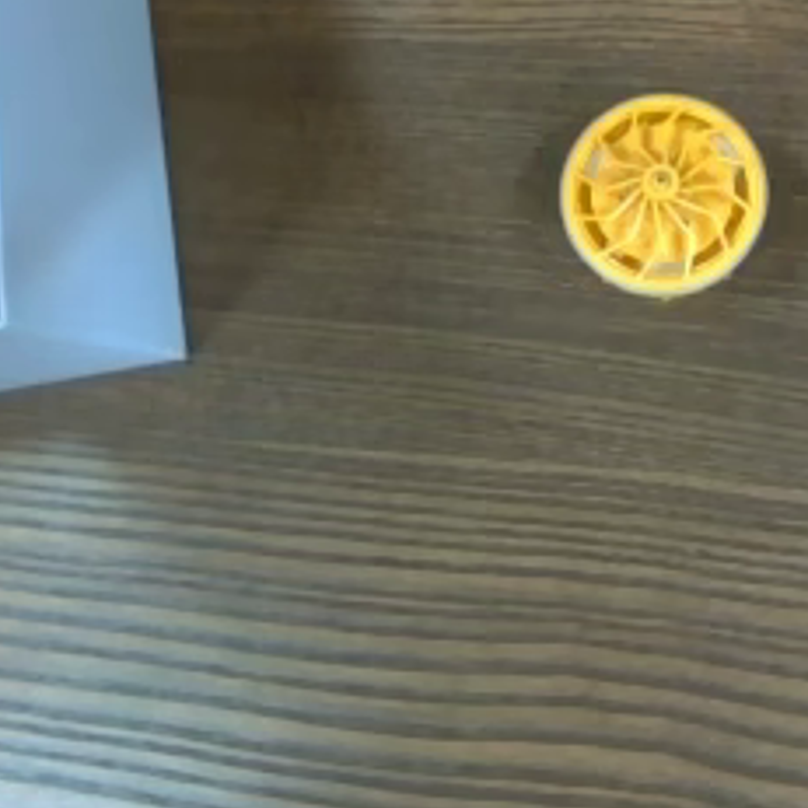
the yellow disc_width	5cm
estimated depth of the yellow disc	29cm
